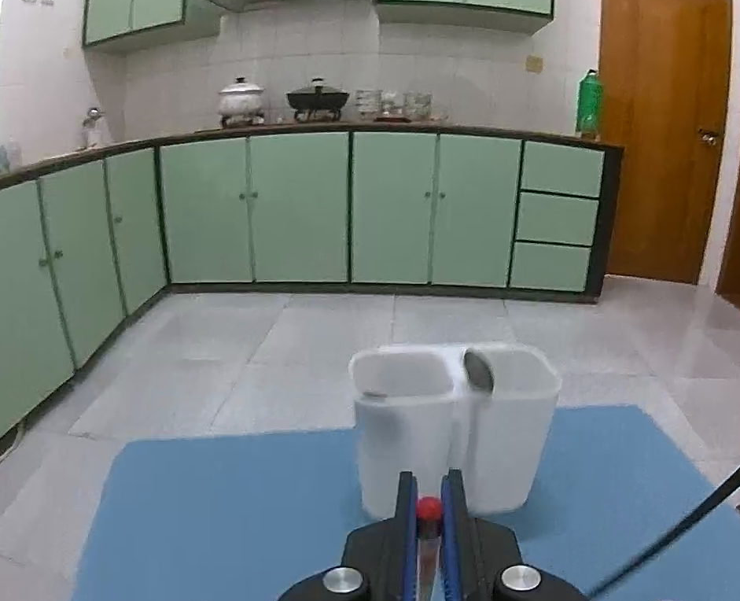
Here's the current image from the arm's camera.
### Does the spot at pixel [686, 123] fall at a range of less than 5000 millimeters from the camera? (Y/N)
Y

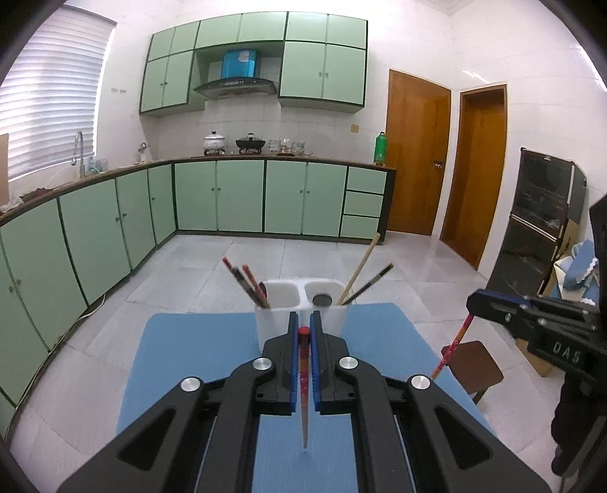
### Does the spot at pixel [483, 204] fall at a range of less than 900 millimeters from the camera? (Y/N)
N

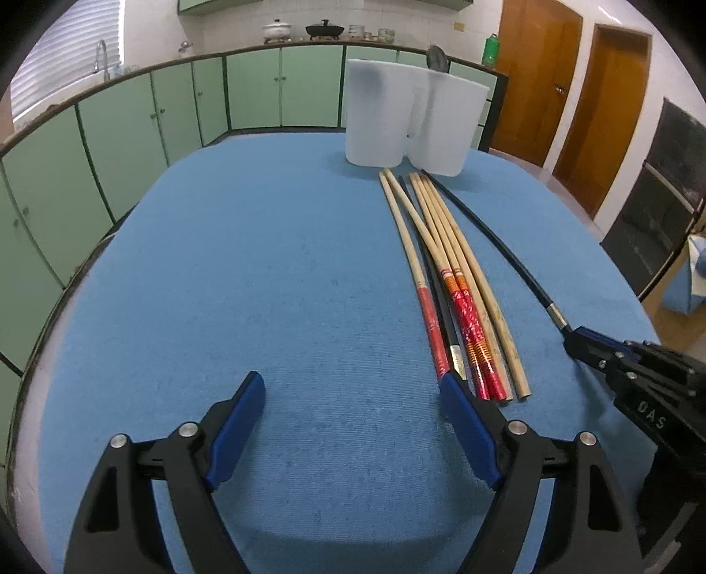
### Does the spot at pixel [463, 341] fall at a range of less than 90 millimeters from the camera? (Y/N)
N

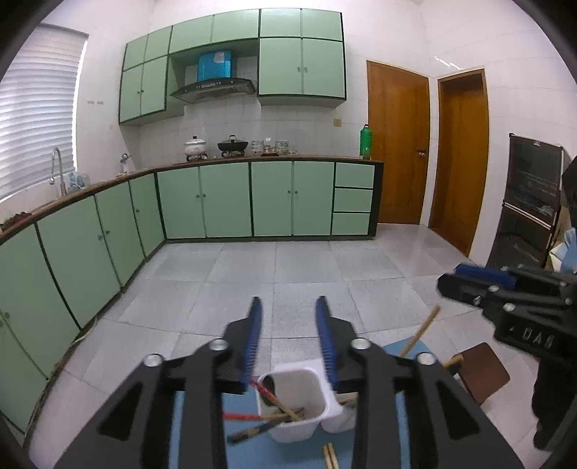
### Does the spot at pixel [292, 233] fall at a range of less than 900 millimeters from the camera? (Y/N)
N

